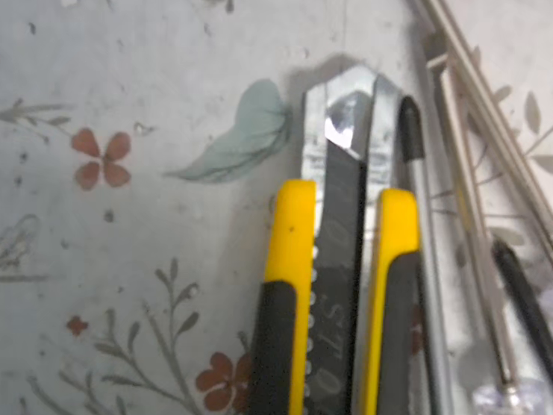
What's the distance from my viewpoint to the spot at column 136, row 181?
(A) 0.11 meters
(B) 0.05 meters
A
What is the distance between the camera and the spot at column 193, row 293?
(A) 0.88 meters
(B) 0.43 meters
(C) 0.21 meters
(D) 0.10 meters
D
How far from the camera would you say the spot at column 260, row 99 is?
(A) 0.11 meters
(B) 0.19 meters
A
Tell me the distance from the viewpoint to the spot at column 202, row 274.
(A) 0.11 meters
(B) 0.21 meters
A
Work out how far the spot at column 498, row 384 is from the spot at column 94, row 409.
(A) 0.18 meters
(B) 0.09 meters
B
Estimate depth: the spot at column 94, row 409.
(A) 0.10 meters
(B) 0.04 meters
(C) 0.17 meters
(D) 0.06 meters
A
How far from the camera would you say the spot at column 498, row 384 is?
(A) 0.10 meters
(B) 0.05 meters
A
